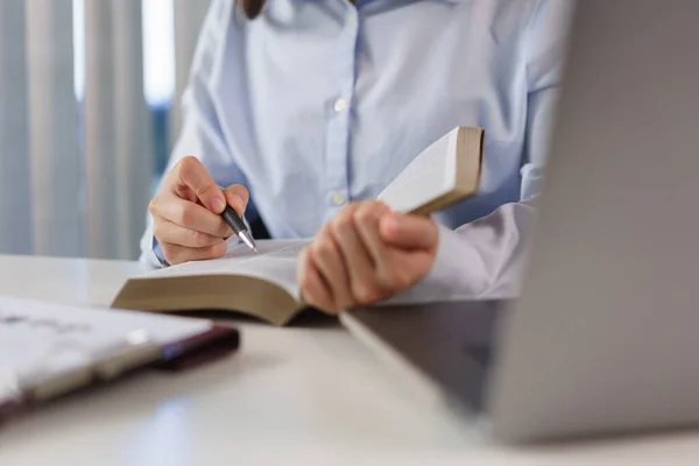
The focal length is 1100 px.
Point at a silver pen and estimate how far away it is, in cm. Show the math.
Pixel: (239, 227)
Edges: (225, 209), (256, 252)
Apparent size = √((256 − 225)² + (252 − 209)²) = 53 px
True size ≈ 4.0 cm
Distance from the camera = focal length × true size ÷ apparent size = 1100 × 4.0 ÷ 53 = 83.0 cm
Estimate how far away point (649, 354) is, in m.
0.470
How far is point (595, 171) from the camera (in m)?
0.444
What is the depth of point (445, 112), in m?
0.950
